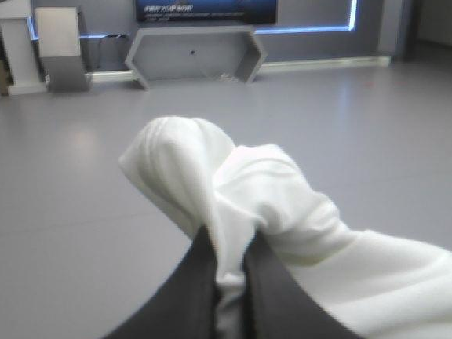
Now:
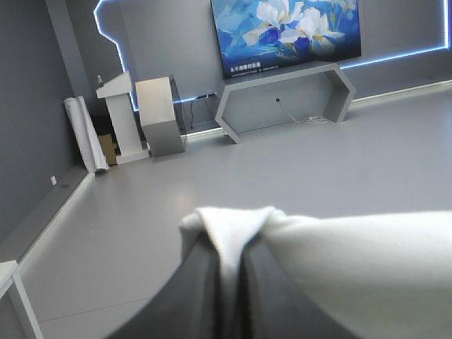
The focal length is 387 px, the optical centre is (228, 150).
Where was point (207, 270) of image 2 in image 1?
on the gripper
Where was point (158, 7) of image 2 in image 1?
out of view
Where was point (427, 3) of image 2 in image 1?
out of view
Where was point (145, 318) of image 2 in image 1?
on the gripper
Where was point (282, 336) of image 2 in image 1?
on the gripper
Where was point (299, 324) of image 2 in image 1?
on the gripper
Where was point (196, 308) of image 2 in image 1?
on the gripper
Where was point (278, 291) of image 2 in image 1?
on the gripper
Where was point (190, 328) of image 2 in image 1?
on the gripper
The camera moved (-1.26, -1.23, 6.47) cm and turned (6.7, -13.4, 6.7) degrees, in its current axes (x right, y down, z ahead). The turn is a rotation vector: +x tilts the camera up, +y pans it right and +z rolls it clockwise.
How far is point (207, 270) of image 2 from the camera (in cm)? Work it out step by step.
In image 1: it moves with the camera, so can't triangulate
Depth by eye ≈ 8.9 cm
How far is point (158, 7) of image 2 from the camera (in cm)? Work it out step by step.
In image 1: out of view, so can't triangulate
Depth by eye ≈ 264.5 cm
